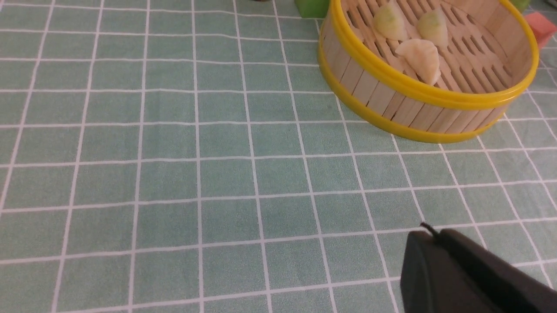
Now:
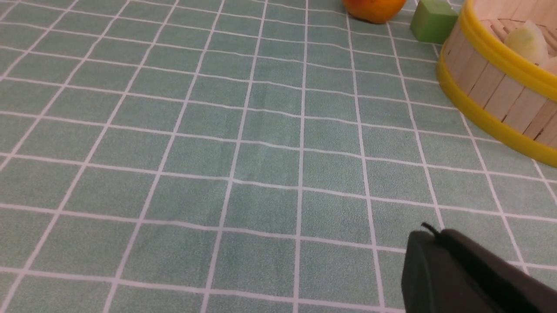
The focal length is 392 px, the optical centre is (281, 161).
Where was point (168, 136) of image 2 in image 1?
[72, 167]
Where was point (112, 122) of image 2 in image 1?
[16, 162]
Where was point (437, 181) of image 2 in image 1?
[314, 170]
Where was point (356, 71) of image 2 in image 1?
[244, 64]
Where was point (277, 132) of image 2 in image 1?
[175, 145]
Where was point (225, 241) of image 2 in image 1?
[139, 262]
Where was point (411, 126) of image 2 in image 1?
[293, 118]
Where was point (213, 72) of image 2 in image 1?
[105, 86]
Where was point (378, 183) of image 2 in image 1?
[265, 181]
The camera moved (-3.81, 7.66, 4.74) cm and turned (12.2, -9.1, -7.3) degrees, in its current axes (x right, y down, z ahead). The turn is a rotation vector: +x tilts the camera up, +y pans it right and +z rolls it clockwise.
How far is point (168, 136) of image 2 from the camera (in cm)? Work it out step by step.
Same point in image 1: (72, 167)
Lens distortion: small
With the camera's turn undone = (72, 167) rotated by (-12.2, 9.1, 7.3) degrees = (139, 227)
Disparity in y = 227 - 136 = 91 px
Pixels from centre = 227 - 161 = 66 px
Depth = (focal length * move down - pixels from centre * move ahead) / disparity = (392 * 7.66 - 66 * 4.74) / 91 = (3002.72 - 312.84) / 91 = 2689.88 / 91 = 29.6 cm
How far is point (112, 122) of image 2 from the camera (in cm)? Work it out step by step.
Same point in image 1: (16, 162)
Lens distortion: small
With the camera's turn undone = (16, 162) rotated by (-12.2, 9.1, 7.3) degrees = (92, 215)
Disparity in y = 215 - 122 = 93 px
Pixels from centre = 215 - 161 = 54 px
Depth = (focal length * move down - pixels from centre * move ahead) / disparity = (392 * 7.66 - 54 * 4.74) / 93 = (3002.72 - 255.96) / 93 = 2746.76 / 93 = 29.5 cm
